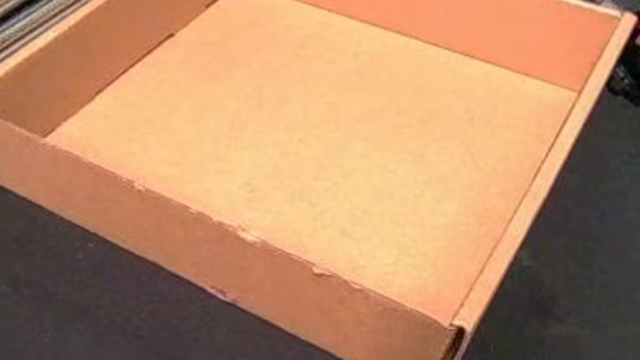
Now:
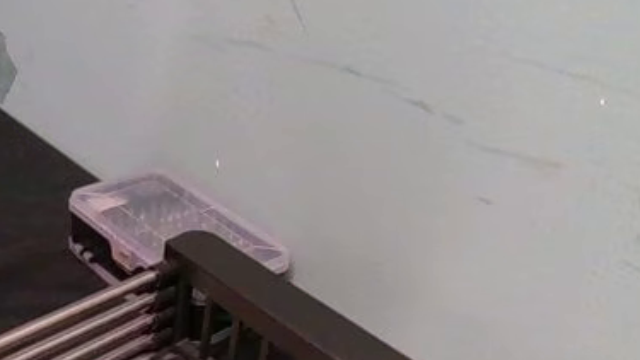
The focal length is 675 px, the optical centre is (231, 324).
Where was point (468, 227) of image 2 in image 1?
out of view
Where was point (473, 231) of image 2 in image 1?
out of view
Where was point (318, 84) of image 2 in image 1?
out of view
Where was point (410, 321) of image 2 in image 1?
out of view
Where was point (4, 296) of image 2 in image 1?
out of view
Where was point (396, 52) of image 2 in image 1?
out of view
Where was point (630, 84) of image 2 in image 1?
out of view
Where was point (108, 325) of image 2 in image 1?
out of view
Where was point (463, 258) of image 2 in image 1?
out of view
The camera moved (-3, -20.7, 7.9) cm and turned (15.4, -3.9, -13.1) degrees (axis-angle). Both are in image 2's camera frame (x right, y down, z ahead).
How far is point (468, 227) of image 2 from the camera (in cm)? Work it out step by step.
Same point in image 1: out of view, so can't triangulate
Estimated depth ≈ 36.7 cm
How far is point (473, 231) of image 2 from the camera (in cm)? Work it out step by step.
Same point in image 1: out of view, so can't triangulate
Estimated depth ≈ 36.5 cm
